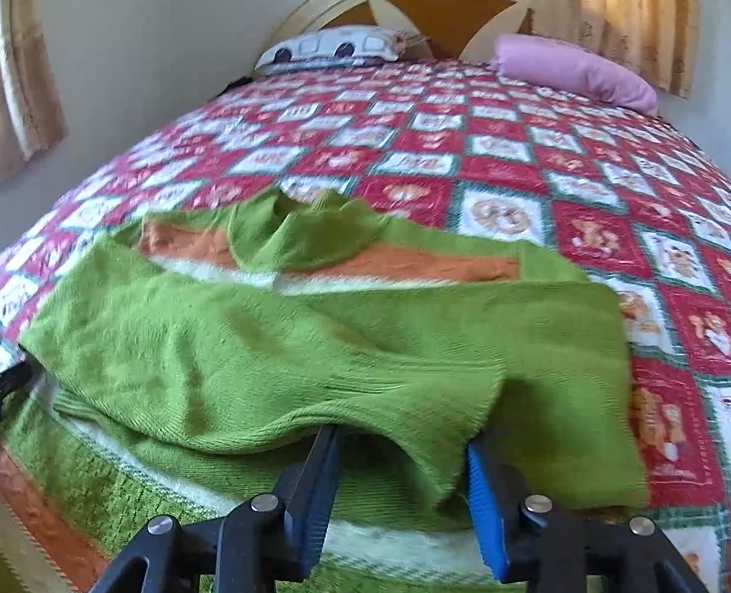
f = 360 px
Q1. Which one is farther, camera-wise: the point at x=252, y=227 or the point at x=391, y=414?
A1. The point at x=252, y=227.

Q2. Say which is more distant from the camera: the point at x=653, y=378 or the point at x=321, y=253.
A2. The point at x=321, y=253.

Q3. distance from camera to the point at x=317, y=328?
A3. 0.173 metres.

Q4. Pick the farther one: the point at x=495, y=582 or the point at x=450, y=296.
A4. The point at x=450, y=296.

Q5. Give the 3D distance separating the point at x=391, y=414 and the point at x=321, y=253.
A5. 0.160 metres.

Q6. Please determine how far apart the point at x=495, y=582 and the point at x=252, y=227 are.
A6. 0.282 metres.

